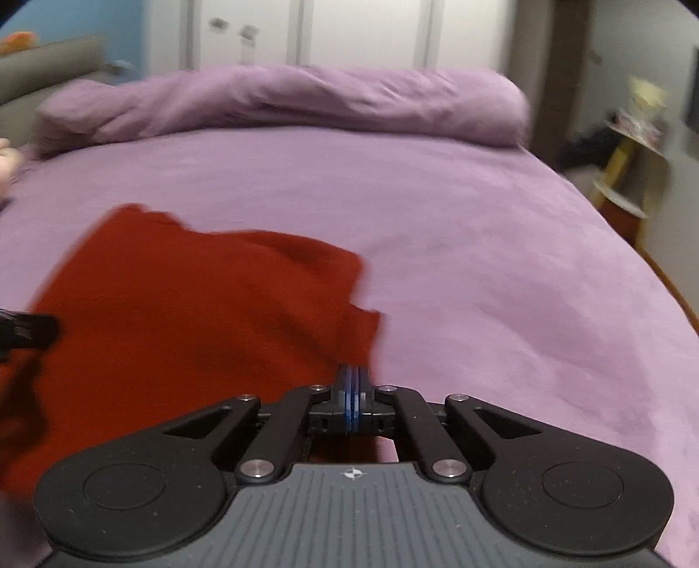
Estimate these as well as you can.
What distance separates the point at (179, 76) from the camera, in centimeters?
72.4 cm
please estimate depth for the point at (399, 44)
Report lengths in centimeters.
154.8 cm
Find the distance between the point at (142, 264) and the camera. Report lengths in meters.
0.185 m
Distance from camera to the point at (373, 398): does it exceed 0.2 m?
No
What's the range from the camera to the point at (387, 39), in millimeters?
1532 mm
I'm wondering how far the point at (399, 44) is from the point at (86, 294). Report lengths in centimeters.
212.8 cm
